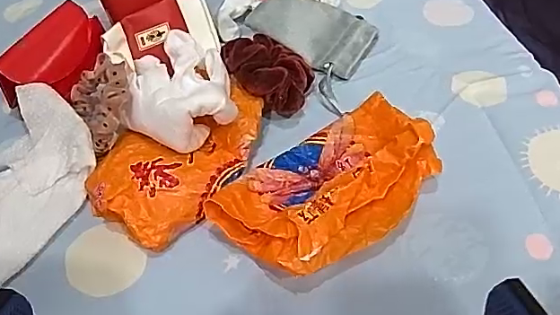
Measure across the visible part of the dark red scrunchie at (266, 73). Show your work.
Real size ~ 6.5 cm
Opposite edges: (238, 37), (303, 106)
Size in the image = sqrt((303 - 238)**2 + (106 - 37)**2) = 95 px
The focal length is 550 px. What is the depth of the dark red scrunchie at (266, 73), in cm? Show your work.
Distance = focal length * real size / size in the image = 550 * 6.5 / 95 = 37.6 cm
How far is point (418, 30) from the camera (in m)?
0.46
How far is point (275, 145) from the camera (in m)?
0.38
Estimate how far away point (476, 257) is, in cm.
30.4
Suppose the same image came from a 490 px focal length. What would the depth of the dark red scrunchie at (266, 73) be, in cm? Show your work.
Distance = focal length * real size / size in the image = 490 * 6.5 / 95 = 33.5 cm
